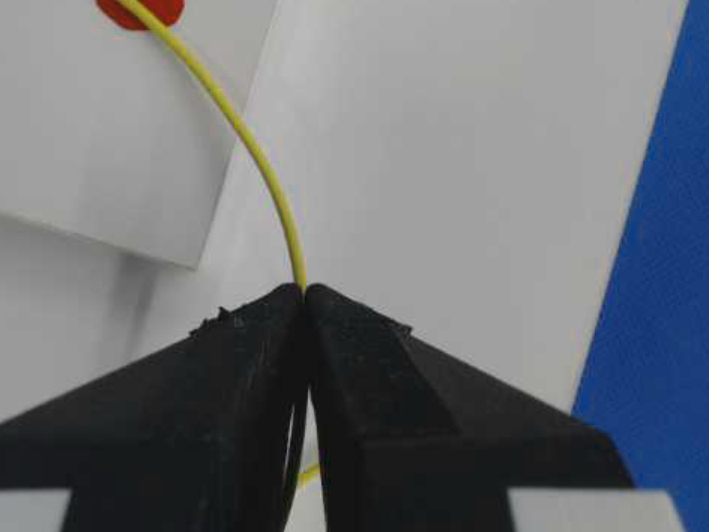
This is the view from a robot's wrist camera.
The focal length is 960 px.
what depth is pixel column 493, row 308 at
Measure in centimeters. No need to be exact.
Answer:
Approximately 21 cm
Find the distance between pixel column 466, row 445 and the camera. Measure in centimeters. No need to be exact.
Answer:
Approximately 8 cm
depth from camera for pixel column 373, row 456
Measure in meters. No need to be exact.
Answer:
Approximately 0.07 m
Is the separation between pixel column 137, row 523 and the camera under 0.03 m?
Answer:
No
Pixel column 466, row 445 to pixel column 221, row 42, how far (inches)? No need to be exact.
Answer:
Approximately 5 in
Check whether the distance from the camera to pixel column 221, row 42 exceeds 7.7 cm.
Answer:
Yes
